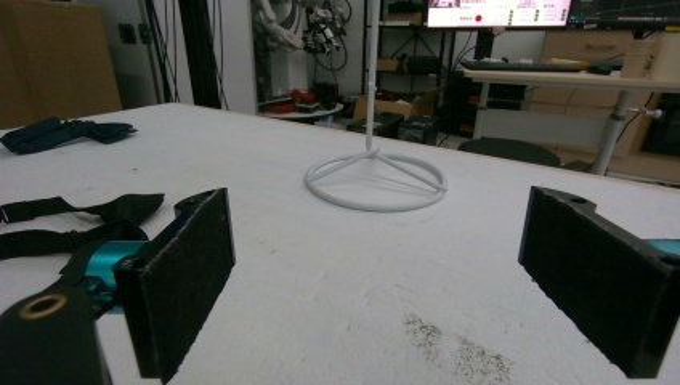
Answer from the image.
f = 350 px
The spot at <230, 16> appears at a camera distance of 2.37 m.
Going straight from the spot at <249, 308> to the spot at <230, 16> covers 2.62 m.
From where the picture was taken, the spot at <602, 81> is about 1.18 m away.
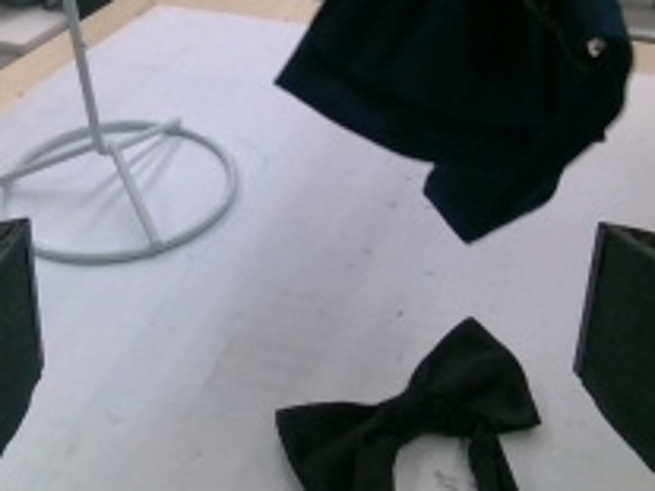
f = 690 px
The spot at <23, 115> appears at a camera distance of 0.45 m.
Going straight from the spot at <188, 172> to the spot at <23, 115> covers 0.14 m.
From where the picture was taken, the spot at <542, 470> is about 0.26 m away.
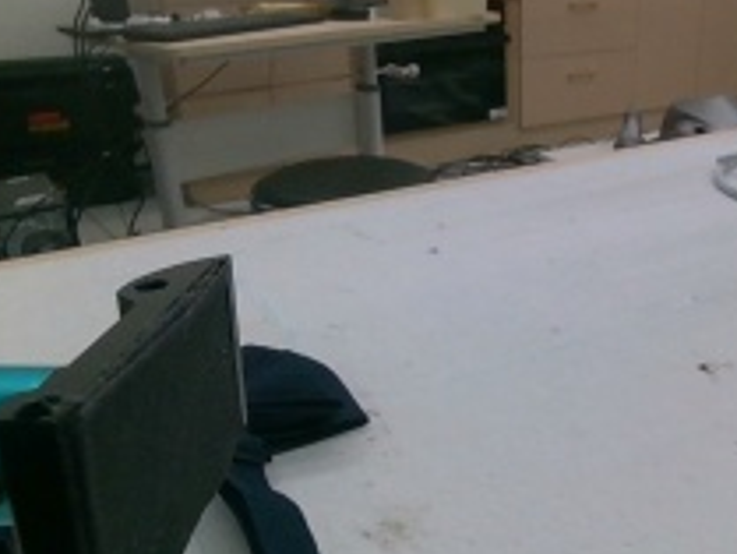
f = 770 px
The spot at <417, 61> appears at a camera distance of 2.80 m.
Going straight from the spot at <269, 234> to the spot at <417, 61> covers 2.52 m.
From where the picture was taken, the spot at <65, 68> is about 2.59 m away.
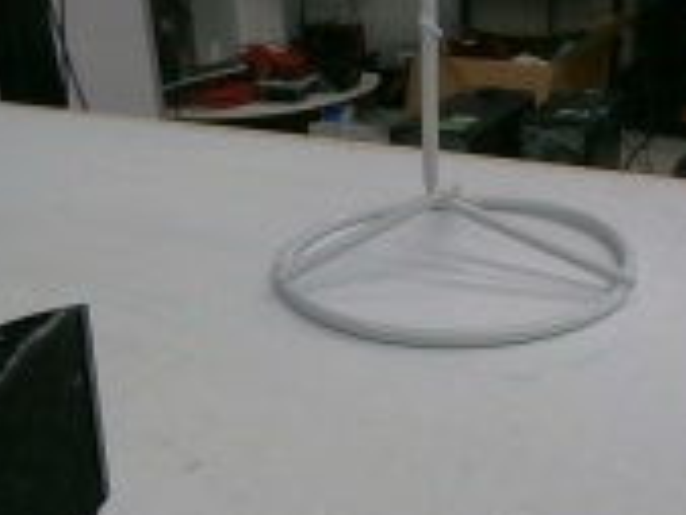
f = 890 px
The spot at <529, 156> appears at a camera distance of 1.79 m.
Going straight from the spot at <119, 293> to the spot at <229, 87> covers 2.88 m.
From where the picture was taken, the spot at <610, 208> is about 0.39 m away.
